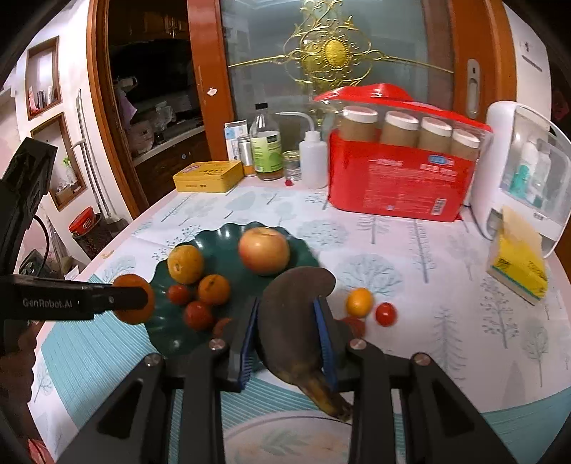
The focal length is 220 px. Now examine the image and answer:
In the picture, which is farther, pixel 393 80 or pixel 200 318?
pixel 393 80

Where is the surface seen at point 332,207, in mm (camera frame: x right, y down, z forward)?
(92, -77, 425)

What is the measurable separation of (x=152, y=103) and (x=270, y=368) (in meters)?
2.017

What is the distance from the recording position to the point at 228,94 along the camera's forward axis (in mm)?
510

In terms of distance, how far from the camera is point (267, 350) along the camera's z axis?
0.095 m

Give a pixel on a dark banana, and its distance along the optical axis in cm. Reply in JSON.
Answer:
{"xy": [291, 321], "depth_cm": 10.0}

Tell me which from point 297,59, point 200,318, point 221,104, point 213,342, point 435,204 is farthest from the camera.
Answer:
point 221,104

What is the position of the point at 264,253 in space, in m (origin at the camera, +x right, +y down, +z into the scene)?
(-0.026, 0.009, 0.261)

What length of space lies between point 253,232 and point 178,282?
0.418 feet

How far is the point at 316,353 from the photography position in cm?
9.3

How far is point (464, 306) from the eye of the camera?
22.3 cm

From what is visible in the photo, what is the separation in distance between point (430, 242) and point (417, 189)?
96 mm

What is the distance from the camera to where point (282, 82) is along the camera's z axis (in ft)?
1.539

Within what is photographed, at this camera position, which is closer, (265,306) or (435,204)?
(265,306)

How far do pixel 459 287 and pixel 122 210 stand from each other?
5.250 feet

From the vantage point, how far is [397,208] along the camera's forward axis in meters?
0.369

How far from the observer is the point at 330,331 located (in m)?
0.087

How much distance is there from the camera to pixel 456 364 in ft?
0.552
